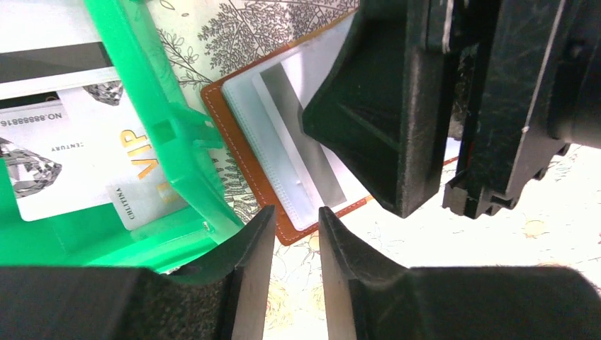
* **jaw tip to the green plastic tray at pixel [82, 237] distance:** 12.9 cm
